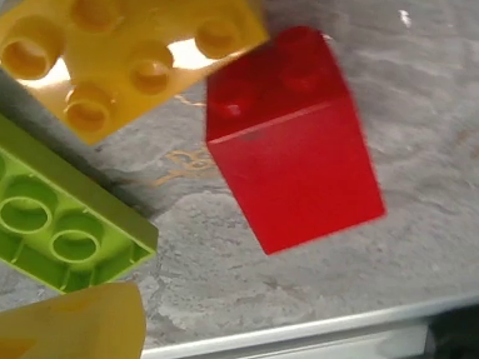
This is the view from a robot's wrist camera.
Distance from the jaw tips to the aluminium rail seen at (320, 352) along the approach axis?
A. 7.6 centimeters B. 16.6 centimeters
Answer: A
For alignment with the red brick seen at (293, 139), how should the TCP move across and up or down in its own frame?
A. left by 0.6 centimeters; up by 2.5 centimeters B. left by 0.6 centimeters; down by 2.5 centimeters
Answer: A
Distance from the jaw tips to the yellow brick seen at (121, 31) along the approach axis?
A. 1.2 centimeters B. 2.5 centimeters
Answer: B
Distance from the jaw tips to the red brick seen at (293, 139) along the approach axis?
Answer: 2.2 centimeters
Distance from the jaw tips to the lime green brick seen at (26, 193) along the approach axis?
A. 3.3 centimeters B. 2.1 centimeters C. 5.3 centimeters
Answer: A
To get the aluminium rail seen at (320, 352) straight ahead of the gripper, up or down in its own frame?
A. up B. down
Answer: B
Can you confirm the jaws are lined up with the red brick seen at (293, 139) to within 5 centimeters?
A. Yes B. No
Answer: A
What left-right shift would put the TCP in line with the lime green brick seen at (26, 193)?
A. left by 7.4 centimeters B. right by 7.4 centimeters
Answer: A
